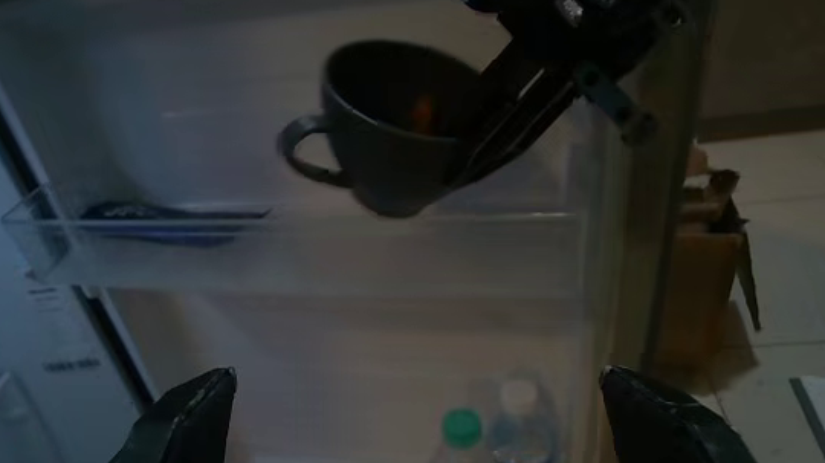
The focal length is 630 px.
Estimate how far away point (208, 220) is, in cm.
38.8
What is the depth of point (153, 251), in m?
0.40
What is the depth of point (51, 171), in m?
0.41
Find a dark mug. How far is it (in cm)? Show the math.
Location: (393, 95)
Edge pixels: (352, 189), (425, 47)
Apparent span = sqrt((425 - 352)^2 + (189 - 47)^2) = 160 px
Real span: about 7.5 cm
Distance from the camera = focal length * real span / apparent span = 630 * 7.5 / 160 = 29.5 cm
